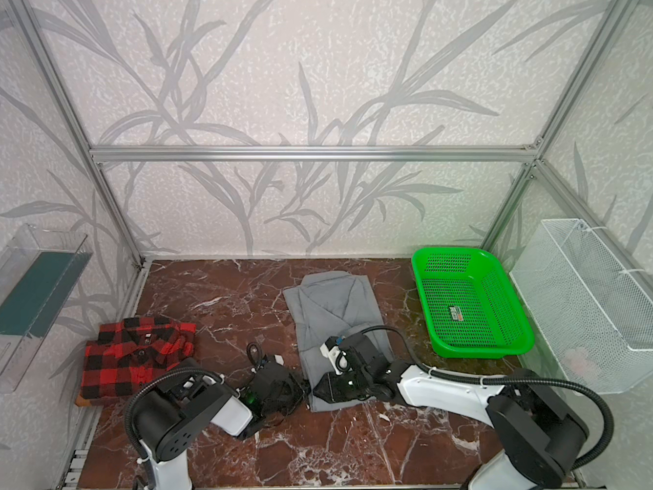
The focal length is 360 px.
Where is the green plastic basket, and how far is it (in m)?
(473, 308), 1.111 m
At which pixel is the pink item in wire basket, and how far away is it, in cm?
(575, 359), 75.8 cm
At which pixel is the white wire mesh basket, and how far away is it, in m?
(586, 328), 0.817 m
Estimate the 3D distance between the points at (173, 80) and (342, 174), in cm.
49.7
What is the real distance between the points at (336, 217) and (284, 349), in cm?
46.5
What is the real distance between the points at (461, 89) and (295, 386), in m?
0.821
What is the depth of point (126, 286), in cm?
122.7
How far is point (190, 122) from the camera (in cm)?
92.6
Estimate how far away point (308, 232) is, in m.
1.220
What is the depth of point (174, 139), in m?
0.962
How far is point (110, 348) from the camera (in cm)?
91.4
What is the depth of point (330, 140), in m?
0.970
